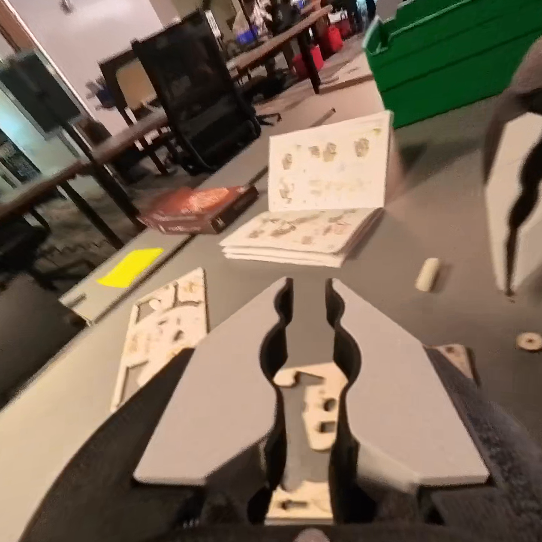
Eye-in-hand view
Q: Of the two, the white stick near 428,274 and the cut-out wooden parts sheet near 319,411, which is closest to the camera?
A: The cut-out wooden parts sheet
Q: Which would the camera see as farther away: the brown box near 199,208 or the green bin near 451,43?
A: The brown box
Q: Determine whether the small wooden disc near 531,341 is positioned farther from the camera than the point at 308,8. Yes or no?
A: No
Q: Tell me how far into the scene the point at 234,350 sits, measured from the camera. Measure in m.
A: 0.094 m
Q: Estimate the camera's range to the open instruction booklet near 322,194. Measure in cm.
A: 39.4 cm
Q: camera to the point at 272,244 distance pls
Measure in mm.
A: 351 mm
